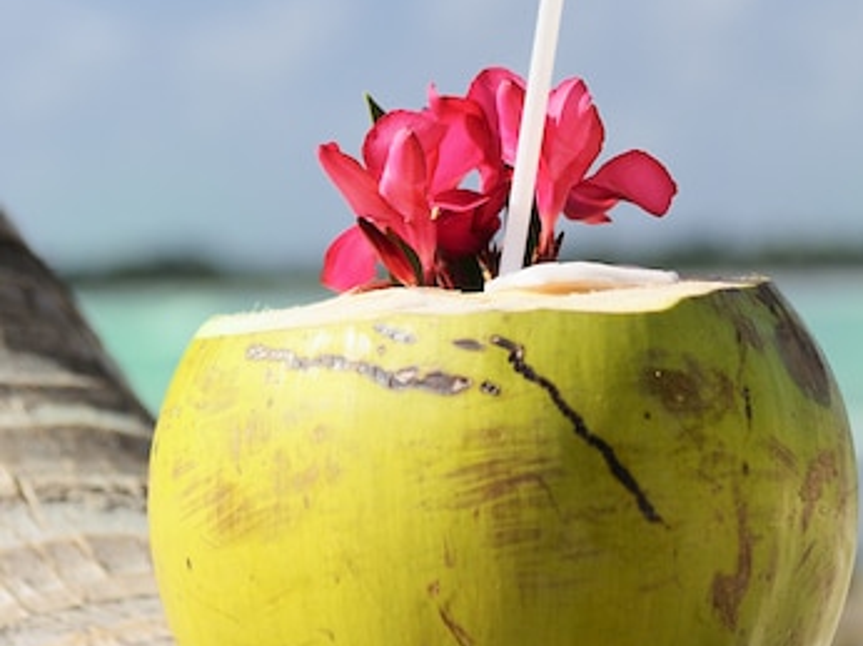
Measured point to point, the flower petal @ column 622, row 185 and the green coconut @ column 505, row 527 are 10 cm apart.
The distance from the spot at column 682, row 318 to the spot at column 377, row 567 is 9 cm.
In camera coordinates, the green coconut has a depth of 61 cm.
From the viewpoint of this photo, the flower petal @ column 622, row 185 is 68 cm away.
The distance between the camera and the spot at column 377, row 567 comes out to 62 cm.
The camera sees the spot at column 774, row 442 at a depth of 64 cm.
